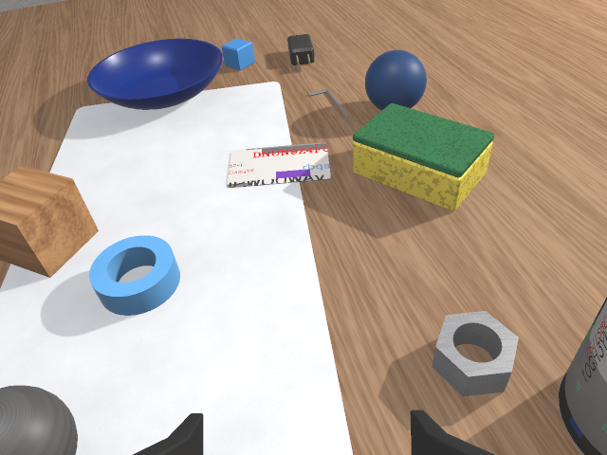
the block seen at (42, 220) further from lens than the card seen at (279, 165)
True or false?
false

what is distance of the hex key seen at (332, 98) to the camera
50.2 cm

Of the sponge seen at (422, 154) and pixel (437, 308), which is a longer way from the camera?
the sponge seen at (422, 154)

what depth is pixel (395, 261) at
33.6 cm

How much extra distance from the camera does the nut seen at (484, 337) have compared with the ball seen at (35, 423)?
6.0 cm

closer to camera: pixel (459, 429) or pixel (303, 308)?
pixel (459, 429)

